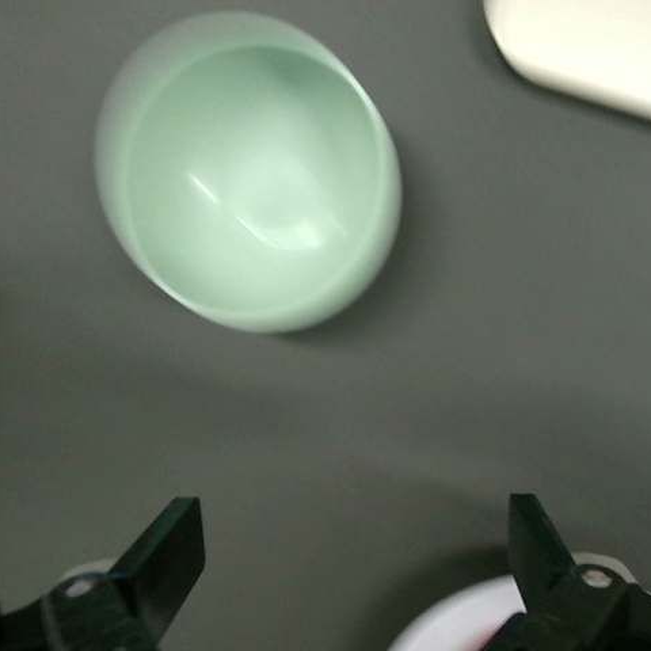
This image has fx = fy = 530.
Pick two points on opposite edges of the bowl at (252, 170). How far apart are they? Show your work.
Physical span ≈ 13.4 cm
Opposite edges: (145, 275), (349, 72)
Span in the image = sqrt((349 - 145)^2 + (275 - 72)^2) = 288 px
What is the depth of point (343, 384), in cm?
31.6
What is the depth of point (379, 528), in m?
0.332
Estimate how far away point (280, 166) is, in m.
0.290
